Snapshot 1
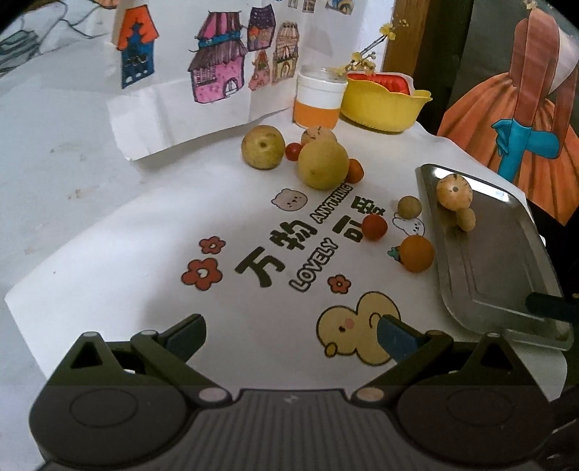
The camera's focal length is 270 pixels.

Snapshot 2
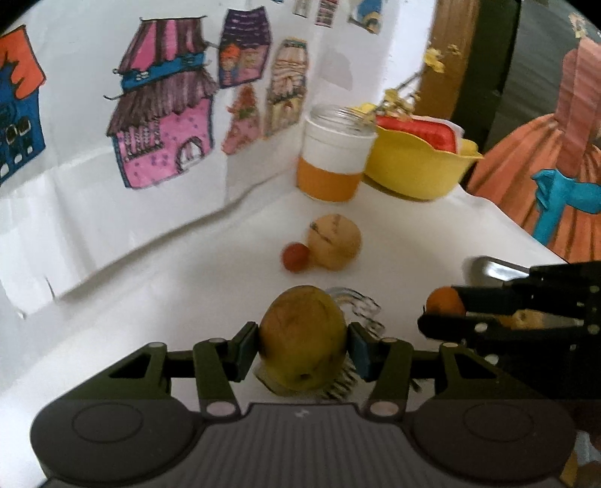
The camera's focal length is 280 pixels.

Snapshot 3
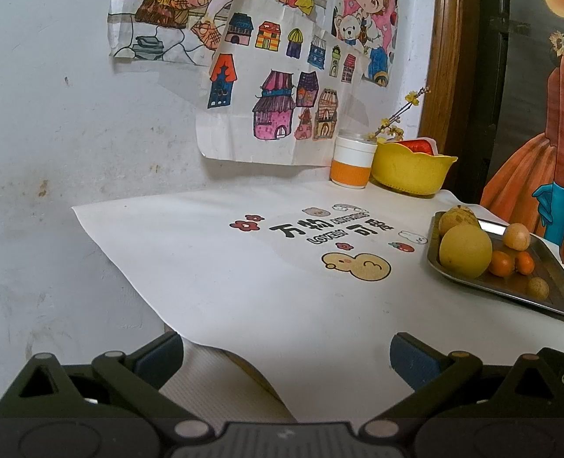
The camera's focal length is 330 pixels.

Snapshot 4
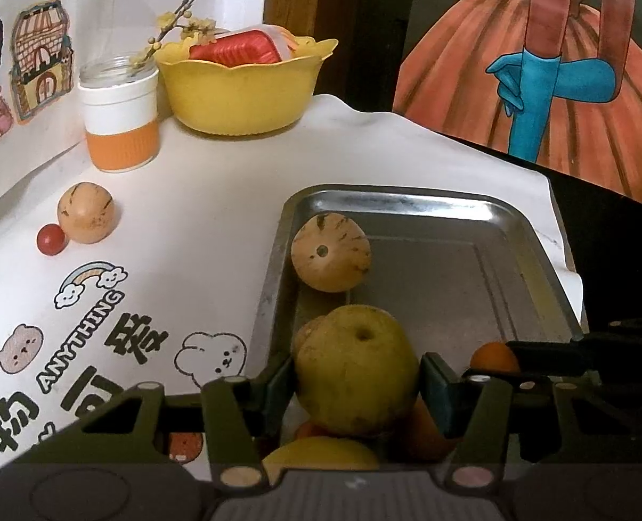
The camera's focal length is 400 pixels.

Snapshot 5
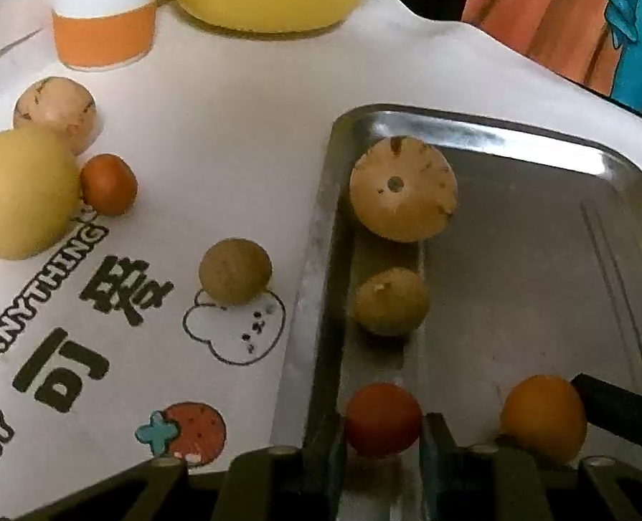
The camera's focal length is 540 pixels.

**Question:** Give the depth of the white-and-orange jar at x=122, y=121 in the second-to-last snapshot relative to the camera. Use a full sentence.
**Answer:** Looking through the camera, the white-and-orange jar at x=122, y=121 in the second-to-last snapshot is about 321 millimeters away.

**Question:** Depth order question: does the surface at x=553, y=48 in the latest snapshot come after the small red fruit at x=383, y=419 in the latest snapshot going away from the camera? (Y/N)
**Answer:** Y.

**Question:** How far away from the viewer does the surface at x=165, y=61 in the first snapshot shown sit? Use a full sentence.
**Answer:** The surface at x=165, y=61 in the first snapshot shown sits 191 millimeters from the camera.

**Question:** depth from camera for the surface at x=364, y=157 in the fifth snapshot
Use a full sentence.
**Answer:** The depth of the surface at x=364, y=157 in the fifth snapshot is 244 millimeters.

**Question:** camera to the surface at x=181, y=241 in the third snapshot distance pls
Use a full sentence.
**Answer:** From the lens, the surface at x=181, y=241 in the third snapshot is about 287 millimeters away.

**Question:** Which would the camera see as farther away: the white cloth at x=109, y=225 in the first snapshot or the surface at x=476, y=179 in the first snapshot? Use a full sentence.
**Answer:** Of the white cloth at x=109, y=225 in the first snapshot and the surface at x=476, y=179 in the first snapshot, the more remote from the camera is the surface at x=476, y=179 in the first snapshot.

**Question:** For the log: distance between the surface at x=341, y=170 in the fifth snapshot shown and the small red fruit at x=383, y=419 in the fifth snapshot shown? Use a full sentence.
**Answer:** The Euclidean distance from the surface at x=341, y=170 in the fifth snapshot shown to the small red fruit at x=383, y=419 in the fifth snapshot shown measures 162 millimeters.

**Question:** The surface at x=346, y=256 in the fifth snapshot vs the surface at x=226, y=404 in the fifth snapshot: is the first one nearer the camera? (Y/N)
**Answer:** N.

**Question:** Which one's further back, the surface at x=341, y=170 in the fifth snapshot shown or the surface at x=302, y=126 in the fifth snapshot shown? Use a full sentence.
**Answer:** Checking the surface at x=341, y=170 in the fifth snapshot shown against the surface at x=302, y=126 in the fifth snapshot shown, the farther from the camera turns out to be the surface at x=302, y=126 in the fifth snapshot shown.

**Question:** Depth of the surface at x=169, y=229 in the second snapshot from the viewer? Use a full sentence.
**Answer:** By my estimate, the surface at x=169, y=229 in the second snapshot is 189 millimeters from the camera.

